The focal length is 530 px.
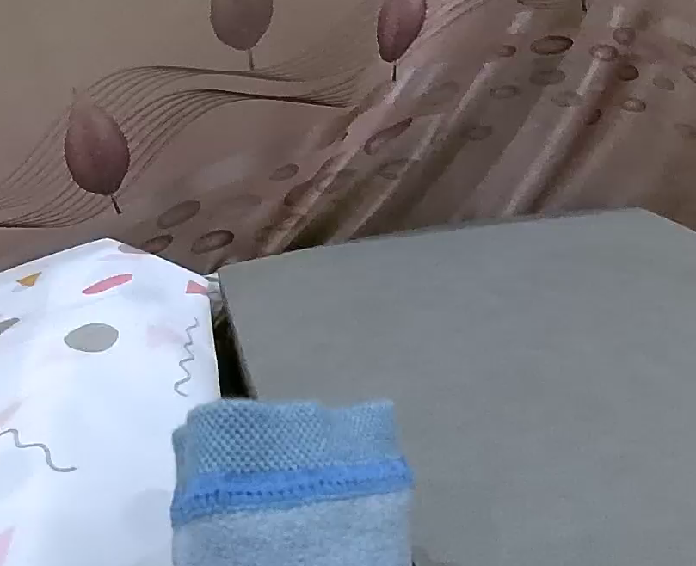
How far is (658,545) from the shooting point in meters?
0.148

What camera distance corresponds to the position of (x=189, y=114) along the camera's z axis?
429mm

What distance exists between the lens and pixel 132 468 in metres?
0.184

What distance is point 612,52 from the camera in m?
0.479

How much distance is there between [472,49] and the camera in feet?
1.426

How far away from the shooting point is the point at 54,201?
430 millimetres

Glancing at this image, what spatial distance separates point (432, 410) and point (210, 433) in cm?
16.6

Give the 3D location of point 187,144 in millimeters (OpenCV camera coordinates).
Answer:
(-135, -128, 443)

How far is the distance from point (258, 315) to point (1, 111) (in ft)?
0.980

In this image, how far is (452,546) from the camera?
16.0cm

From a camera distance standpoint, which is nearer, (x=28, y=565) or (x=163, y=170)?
(x=28, y=565)

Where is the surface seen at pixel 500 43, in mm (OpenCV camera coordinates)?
(146, -239, 462)

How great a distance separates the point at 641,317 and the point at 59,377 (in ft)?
1.106

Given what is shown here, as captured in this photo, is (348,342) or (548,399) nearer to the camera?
(548,399)

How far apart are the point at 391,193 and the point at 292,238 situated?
0.098 m

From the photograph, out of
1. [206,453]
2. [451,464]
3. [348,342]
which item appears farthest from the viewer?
[348,342]

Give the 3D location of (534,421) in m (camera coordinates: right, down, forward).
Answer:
(0.084, 0.057, 0.219)

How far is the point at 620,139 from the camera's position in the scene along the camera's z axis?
0.524 metres

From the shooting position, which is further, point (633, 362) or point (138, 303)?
point (138, 303)

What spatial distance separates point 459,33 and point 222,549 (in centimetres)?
44.2

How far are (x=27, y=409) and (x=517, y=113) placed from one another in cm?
49.1

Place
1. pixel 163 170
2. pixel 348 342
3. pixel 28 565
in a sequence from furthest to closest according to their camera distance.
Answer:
pixel 163 170 → pixel 348 342 → pixel 28 565

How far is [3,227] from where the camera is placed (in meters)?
0.425
